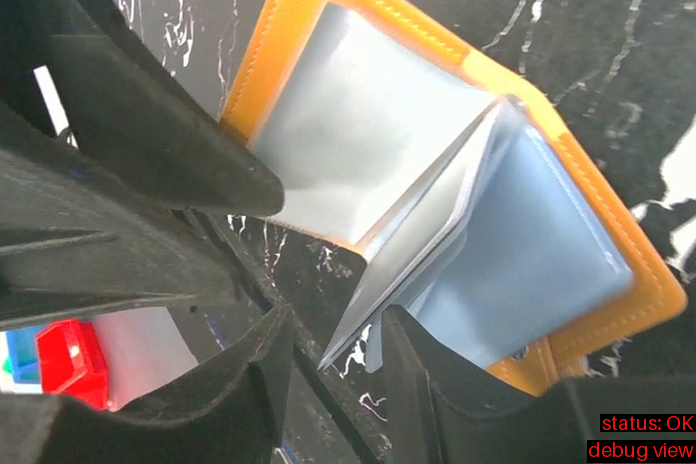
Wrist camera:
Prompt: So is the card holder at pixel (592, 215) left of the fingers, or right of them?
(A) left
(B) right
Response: B

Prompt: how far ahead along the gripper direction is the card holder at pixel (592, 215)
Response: 11 millimeters

